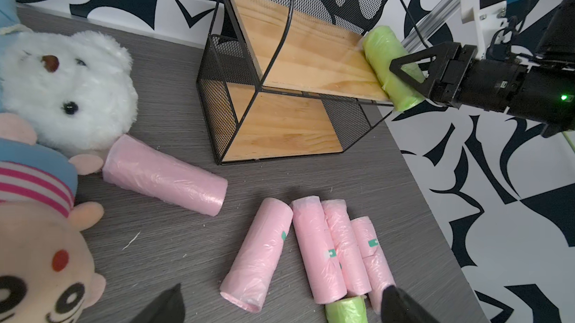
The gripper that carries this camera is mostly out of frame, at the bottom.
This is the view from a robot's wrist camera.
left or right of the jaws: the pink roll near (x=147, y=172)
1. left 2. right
1
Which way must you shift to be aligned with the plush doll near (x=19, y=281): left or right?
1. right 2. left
2
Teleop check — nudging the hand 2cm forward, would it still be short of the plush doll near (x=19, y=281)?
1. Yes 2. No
1
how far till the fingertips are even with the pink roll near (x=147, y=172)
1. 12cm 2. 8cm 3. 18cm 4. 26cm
3
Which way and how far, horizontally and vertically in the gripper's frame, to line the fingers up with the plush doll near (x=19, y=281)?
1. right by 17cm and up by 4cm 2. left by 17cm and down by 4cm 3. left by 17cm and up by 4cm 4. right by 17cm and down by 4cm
2
